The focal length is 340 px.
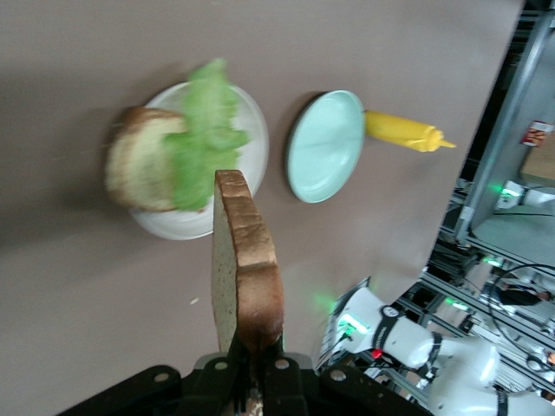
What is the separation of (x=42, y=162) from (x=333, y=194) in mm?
524

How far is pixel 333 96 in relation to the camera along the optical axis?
0.555m

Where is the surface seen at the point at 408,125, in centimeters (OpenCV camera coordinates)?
(23.4, -15.8, 61.1)

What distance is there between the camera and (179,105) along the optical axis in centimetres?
37.6

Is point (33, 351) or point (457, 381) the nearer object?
point (33, 351)

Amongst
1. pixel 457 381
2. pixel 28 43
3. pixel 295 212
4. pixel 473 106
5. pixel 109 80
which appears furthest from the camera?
pixel 473 106

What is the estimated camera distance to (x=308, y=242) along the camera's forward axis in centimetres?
71.3

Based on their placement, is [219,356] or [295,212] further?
[295,212]

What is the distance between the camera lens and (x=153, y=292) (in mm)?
467

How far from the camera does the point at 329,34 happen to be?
20.37 inches

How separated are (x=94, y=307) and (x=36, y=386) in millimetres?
108

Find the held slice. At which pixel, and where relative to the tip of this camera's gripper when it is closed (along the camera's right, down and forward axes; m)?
(247,260), offset (-0.002, -0.044, -0.035)

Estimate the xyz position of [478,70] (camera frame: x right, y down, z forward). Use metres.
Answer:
(0.637, -0.455, 1.072)

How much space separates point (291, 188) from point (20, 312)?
0.413m

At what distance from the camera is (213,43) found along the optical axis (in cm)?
39.0

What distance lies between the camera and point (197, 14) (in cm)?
36.2

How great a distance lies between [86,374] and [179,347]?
0.141 meters

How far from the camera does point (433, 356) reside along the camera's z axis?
87.3 cm
